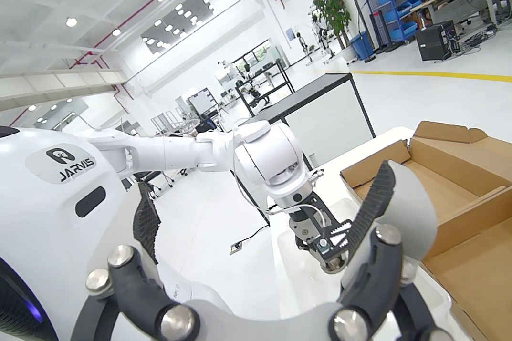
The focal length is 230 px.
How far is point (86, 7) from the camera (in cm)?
438.3
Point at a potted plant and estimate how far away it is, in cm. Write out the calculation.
Location: (332, 9)
Endpoints: (325, 21), (346, 7)
Size in pixels = √((346 − 325)² + (21 − 7)²) = 25 px
Physical size ≈ 45.8 cm
Depth = focal length × physical size / size in pixels = 230 × 45.8 / 25 = 421.4 cm
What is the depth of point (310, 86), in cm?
127.3
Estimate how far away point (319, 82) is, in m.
1.217
